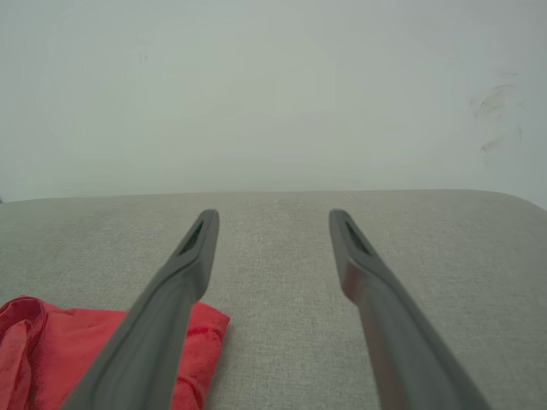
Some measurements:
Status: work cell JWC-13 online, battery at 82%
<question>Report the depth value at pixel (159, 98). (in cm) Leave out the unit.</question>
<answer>65.0</answer>
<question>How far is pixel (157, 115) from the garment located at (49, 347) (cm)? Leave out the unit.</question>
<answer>58.1</answer>
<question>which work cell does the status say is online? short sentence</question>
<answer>Work cell JWC-13 is online.</answer>
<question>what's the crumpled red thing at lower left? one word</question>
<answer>Cloth</answer>
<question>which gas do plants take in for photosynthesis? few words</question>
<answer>Carbon dioxide</answer>
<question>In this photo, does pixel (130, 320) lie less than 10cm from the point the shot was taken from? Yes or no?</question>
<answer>Yes</answer>
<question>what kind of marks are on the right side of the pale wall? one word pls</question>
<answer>Smudges</answer>
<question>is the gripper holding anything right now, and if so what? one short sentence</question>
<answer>The gripper is open and isn't holding anything.</answer>
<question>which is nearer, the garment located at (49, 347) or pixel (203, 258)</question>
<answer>pixel (203, 258)</answer>
